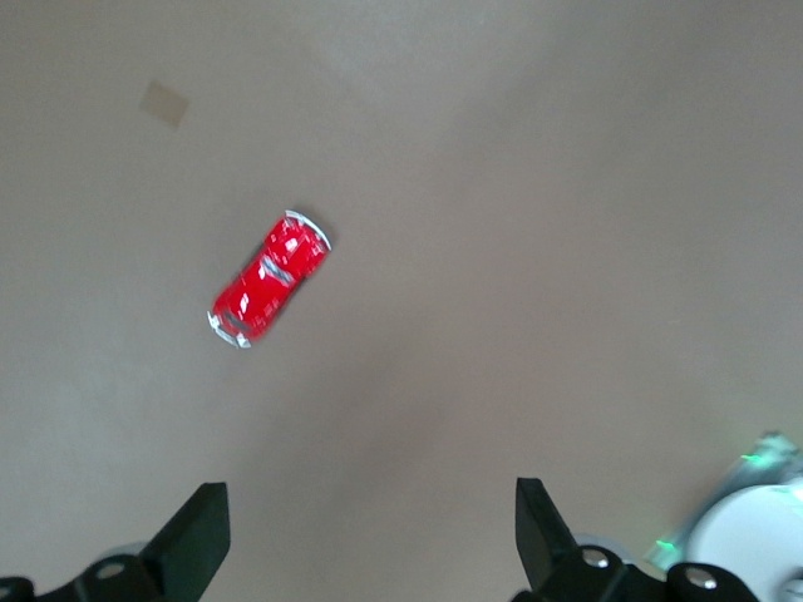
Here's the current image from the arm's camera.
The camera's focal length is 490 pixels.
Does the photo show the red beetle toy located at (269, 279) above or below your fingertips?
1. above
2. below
1
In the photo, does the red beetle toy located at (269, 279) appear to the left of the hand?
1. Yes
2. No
1
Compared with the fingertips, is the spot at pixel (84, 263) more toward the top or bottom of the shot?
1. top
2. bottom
1
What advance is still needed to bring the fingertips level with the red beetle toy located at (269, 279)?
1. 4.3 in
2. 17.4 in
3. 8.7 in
3
